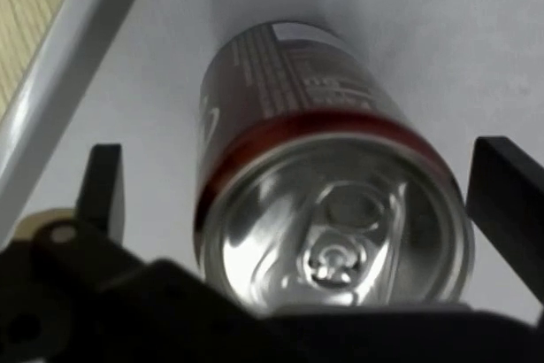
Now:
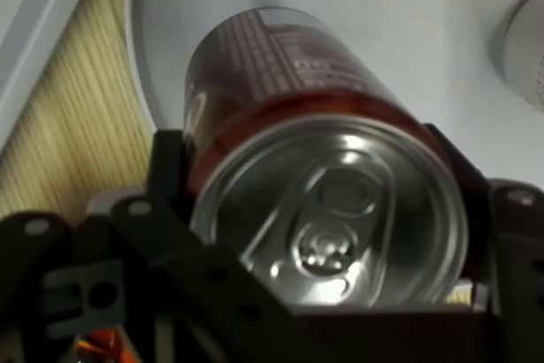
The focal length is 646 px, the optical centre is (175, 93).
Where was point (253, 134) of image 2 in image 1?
moved
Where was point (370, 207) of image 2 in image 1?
moved
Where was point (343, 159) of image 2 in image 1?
moved
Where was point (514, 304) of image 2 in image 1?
on the gripper
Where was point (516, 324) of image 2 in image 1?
on the gripper
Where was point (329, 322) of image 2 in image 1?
on the gripper
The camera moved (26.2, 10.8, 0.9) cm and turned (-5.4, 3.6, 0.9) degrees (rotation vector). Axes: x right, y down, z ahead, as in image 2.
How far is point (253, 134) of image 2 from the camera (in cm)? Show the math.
Match in image 1: it moved, so can't triangulate
Estimated depth ≈ 13.3 cm
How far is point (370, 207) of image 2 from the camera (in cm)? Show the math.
Match in image 1: it moved, so can't triangulate
Estimated depth ≈ 13.7 cm
